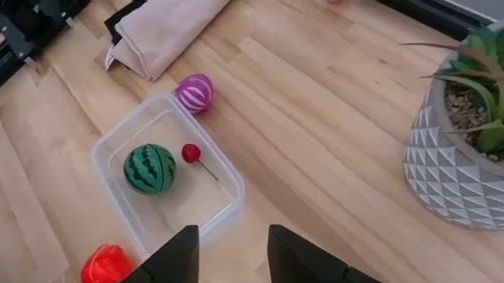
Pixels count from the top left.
**the depth at the purple-pink ball at (194, 94)?**
40.5 cm

**Which lies at the greater depth: the green striped ball at (149, 167) or the white patterned pot?**
The green striped ball

**So how far away from us is the stem in this picture?**
40.5 cm

**Set the gripper width for the green striped ball at (149, 167): how wide is it?**
6.0 cm

